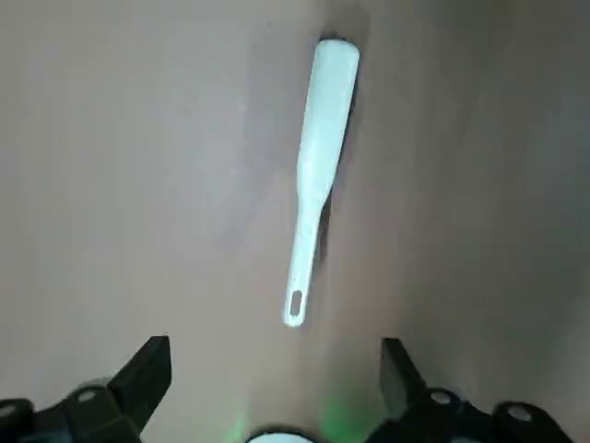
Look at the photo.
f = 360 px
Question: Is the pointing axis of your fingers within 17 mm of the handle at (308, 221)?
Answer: no

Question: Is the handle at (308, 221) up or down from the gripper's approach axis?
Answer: Shift up.

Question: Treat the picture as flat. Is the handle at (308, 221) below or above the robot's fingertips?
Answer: The handle at (308, 221) appears above the robot's fingertips in the picture.

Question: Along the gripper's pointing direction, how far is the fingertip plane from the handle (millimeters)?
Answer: It's 228 mm.

